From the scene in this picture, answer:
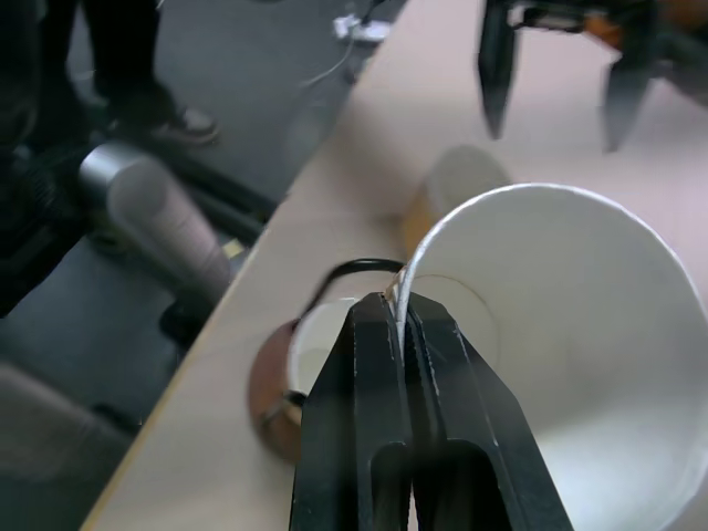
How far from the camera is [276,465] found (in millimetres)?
270

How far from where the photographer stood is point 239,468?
0.867 feet

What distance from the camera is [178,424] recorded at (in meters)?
0.265

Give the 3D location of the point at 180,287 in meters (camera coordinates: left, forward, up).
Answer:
(0.205, 0.532, -0.027)

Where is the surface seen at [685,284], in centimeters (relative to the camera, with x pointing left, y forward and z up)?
(-6.9, 8.9, -0.4)

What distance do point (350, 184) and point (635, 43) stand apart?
21.8 centimetres

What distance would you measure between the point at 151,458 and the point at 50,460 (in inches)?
10.54

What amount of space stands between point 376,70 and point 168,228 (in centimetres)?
27.0

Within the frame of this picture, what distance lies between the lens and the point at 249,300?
1.014 feet

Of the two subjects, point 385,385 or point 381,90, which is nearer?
point 385,385

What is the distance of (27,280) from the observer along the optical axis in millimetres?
367

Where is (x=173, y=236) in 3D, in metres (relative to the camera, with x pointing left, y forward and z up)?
(0.189, 0.468, 0.031)

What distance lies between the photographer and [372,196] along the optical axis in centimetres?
37.6

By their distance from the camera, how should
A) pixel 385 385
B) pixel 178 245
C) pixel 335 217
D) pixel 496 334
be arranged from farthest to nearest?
pixel 178 245 → pixel 335 217 → pixel 496 334 → pixel 385 385

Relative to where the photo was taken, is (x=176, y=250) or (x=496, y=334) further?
(x=176, y=250)

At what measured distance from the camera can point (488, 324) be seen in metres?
0.141

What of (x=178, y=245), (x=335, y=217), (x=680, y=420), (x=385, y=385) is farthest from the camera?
(x=178, y=245)

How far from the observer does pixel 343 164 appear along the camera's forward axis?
0.381 m

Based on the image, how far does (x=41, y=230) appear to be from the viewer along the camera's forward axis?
1.187ft

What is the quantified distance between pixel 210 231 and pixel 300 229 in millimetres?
237

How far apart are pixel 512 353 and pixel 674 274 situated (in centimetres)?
5.7

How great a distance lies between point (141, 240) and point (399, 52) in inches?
13.08

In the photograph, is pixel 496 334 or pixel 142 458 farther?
pixel 142 458
